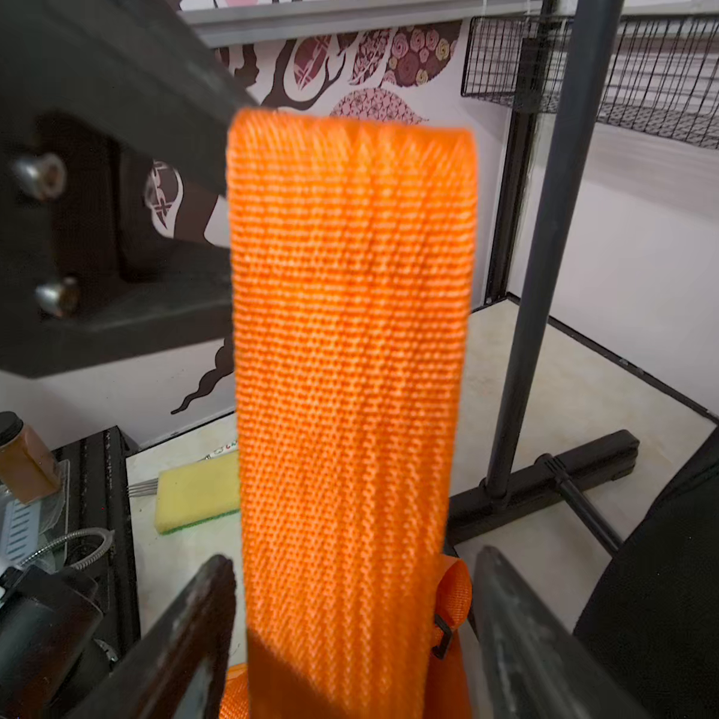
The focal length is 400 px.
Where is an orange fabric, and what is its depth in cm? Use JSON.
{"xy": [350, 196], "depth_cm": 5.9}
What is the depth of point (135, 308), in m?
0.087
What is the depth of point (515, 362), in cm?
34.5
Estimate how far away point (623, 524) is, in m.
0.442
